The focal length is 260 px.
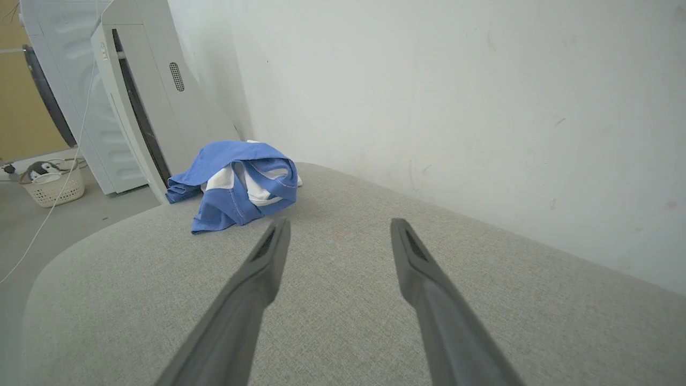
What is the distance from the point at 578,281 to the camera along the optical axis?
265 millimetres

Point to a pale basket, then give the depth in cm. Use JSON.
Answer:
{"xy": [53, 185], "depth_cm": 123.0}

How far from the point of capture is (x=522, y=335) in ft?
0.666

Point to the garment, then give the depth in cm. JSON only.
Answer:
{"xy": [231, 156], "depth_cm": 37.2}

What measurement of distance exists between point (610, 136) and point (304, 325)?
1.450 feet

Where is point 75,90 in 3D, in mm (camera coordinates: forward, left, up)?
(1150, 1216, 467)

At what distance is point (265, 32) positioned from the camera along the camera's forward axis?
77.0cm

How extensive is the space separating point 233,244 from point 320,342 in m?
0.174

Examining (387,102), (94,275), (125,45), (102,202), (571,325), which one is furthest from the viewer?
(102,202)

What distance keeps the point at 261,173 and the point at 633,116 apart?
1.574ft

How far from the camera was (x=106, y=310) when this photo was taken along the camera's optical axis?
254 mm

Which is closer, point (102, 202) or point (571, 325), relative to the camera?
point (571, 325)

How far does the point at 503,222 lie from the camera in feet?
1.580

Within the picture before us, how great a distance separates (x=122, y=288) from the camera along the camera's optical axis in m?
0.277

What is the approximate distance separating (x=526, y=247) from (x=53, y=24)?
5.881 ft

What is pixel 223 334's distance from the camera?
0.198 feet

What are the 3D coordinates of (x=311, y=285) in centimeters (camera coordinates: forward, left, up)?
(25.5, 2.9, -9.0)

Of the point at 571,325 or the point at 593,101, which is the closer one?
the point at 571,325

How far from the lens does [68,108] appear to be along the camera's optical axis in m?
1.138
